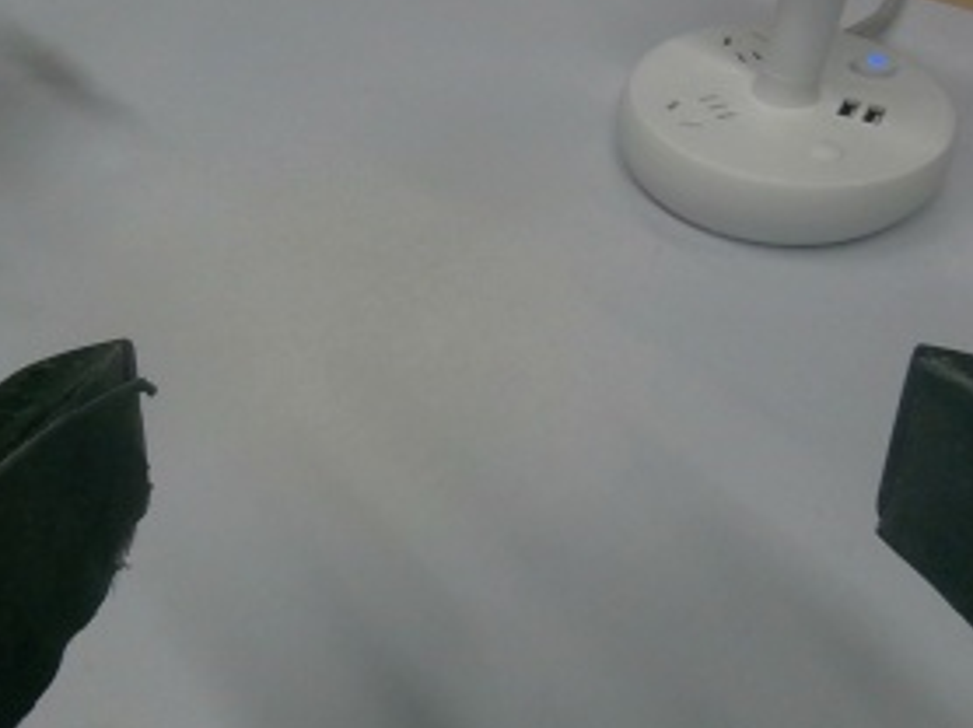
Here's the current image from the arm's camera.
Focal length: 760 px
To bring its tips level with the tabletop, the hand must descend 10.0cm.
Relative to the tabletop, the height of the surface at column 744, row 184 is 2.6cm.
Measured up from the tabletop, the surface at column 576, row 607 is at 0.0cm.
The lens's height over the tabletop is 18.8cm.
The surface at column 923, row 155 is 2.9cm above the tabletop.
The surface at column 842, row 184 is 2.8cm above the tabletop.
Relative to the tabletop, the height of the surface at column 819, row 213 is 1.9cm.
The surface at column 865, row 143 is 3.0cm above the tabletop.
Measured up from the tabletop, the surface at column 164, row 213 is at 0.0cm.
